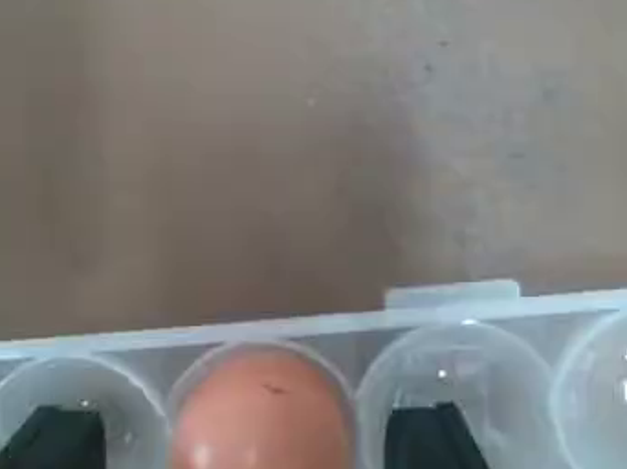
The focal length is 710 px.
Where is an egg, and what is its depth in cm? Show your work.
Location: (263, 446)
Edge pixels: (169, 462), (351, 462)
Apparent size = 351 - 169 = 182 px
Actual size ≈ 4.1 cm
Depth = focal length · actual size / apparent size = 710 · 4.1 / 182 = 16.0 cm
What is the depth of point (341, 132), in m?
0.194
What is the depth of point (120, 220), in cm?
20.0
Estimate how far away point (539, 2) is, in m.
0.188
